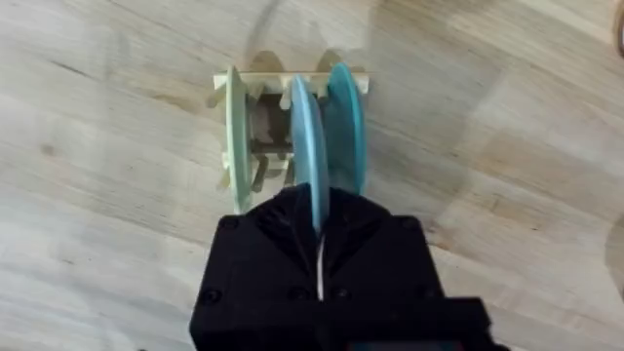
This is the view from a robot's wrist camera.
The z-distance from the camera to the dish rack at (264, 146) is 31.9 centimetres.
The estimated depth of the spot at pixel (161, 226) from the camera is 36.4 centimetres.
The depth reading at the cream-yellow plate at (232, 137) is 20.4 centimetres.
